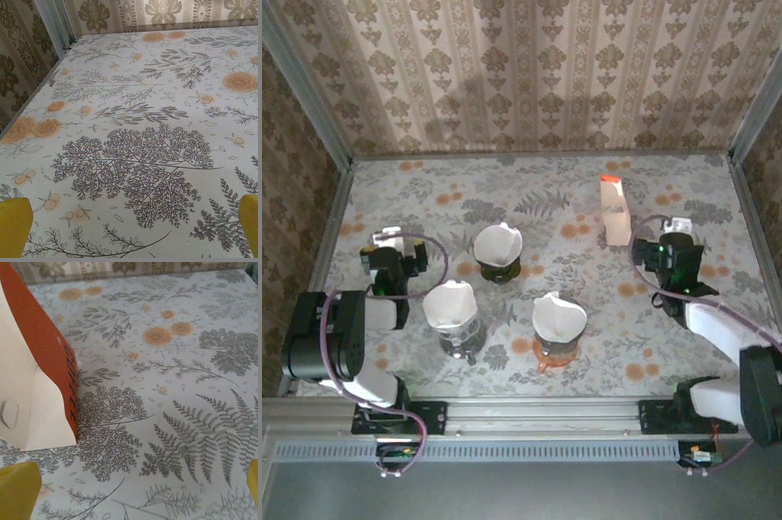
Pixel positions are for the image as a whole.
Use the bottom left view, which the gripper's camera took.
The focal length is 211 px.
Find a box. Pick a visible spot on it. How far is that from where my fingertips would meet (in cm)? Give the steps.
Where the fingertips would meet: at (144, 470), depth ≈ 9.3 cm
Box: at (17, 369), depth ≈ 22.7 cm
Forward = object depth - fingertip depth = 22.7 - 9.3 = 13.4 cm
Right of the fingertips ≈ -13.8 cm
Down from the fingertips ≈ -5.9 cm
Distance = √(forward² + right² + down²) = √(13.4² + (-13.8)² + (-5.9)²) = 20.1 cm
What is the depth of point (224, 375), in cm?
26.4
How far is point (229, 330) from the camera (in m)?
0.313
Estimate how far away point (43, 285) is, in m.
0.381
